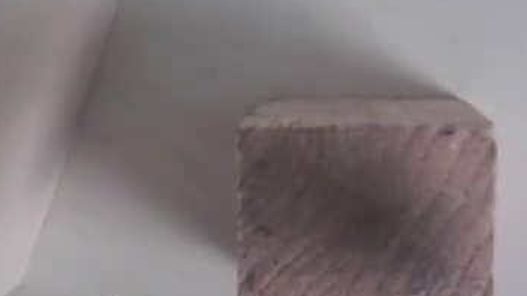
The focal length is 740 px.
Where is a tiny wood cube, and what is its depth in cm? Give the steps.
Location: (366, 223)
Endpoints: (238, 236), (493, 236)
Span in pixels = 493 − 238 = 255 px
Physical span ≈ 4.9 cm
Depth = focal length × physical span / span in pixels = 740 × 4.9 / 255 = 14.2 cm
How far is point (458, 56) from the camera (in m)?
0.187
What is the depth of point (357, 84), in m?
0.188
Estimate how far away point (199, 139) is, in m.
0.190
